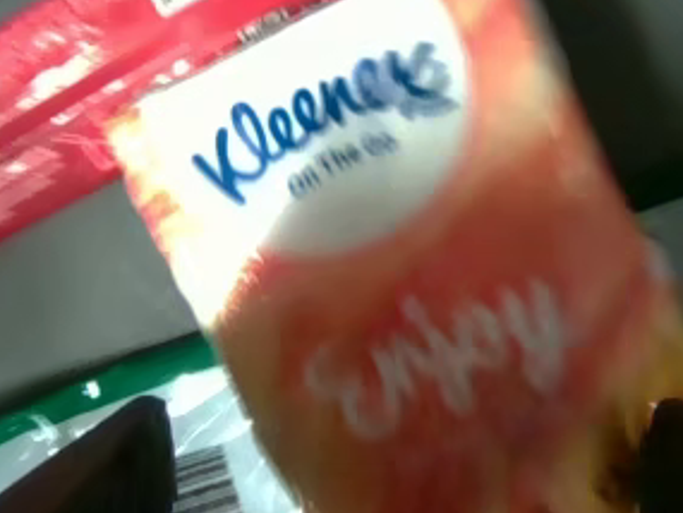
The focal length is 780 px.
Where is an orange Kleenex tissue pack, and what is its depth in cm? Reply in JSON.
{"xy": [425, 281], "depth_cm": 8.8}
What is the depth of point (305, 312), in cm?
9.1
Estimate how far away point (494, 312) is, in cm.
8.8
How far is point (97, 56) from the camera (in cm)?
11.4
